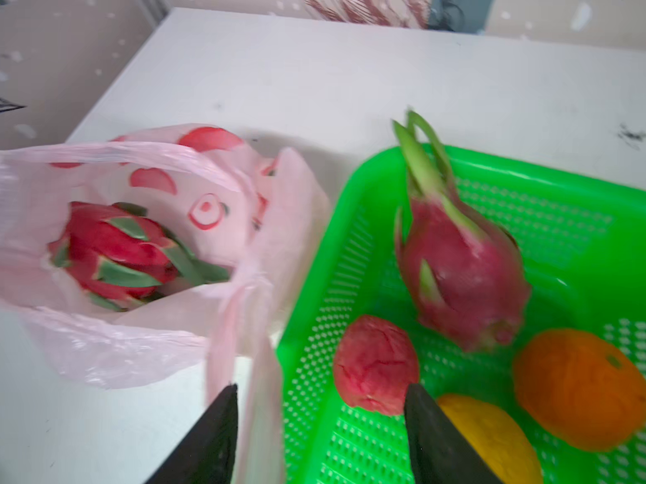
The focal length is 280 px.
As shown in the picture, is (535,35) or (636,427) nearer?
(636,427)

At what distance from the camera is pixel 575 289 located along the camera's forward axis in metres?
0.264

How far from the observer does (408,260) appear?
0.236 m

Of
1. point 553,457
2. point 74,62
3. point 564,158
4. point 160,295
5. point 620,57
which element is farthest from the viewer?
point 74,62

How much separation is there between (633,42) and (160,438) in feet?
2.395

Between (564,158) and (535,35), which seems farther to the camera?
(535,35)

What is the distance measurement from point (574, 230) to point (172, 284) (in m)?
0.377

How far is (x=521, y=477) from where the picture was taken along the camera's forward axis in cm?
17.8

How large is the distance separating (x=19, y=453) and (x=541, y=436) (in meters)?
0.497

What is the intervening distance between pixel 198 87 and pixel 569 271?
0.552 m

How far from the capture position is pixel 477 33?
1.422ft

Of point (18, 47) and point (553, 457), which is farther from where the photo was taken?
point (18, 47)

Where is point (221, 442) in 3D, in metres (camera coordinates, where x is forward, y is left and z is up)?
(0.077, 0.028, -0.051)

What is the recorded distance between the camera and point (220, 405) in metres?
0.082

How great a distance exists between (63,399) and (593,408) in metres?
0.474

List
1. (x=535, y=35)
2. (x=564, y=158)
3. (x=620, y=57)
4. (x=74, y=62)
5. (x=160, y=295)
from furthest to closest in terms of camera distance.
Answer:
1. (x=74, y=62)
2. (x=535, y=35)
3. (x=620, y=57)
4. (x=564, y=158)
5. (x=160, y=295)

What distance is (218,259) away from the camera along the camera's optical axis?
333 millimetres

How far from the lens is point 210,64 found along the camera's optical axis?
485mm

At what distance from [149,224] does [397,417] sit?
0.306 metres

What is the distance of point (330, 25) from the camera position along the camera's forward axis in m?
0.481

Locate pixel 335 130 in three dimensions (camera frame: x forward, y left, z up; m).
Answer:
(0.390, -0.017, 0.145)

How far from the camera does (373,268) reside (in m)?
0.293

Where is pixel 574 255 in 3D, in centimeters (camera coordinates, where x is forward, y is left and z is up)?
(24.7, -22.1, -1.1)
